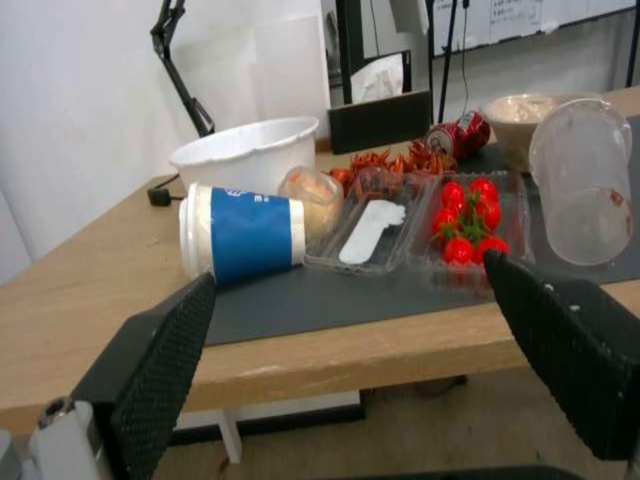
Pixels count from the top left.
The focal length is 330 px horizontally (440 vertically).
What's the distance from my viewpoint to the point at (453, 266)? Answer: 24.8 centimetres.
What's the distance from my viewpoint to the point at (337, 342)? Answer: 24.5 centimetres.
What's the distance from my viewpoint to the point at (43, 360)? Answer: 29.0 centimetres.
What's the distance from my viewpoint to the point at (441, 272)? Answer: 25.3 centimetres.
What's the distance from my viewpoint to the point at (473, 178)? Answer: 38.9 centimetres.
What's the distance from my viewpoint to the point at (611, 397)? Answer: 6.5 centimetres.
